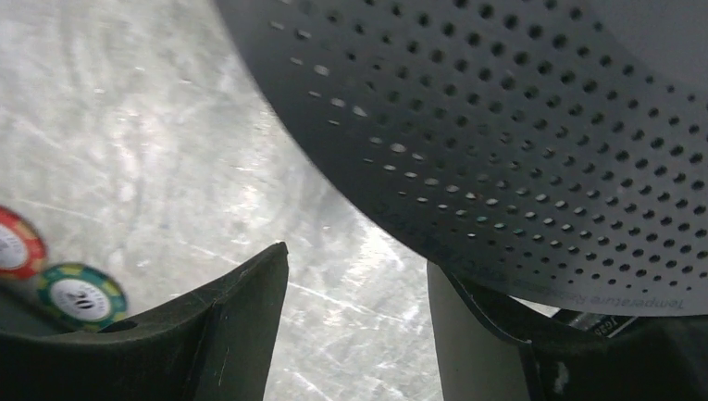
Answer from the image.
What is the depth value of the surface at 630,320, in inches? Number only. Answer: 6.9
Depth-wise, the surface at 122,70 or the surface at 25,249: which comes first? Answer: surface at 122,70
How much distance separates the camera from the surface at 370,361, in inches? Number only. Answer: 8.3
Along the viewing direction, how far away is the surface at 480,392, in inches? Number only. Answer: 2.9
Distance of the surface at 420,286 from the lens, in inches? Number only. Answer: 7.2
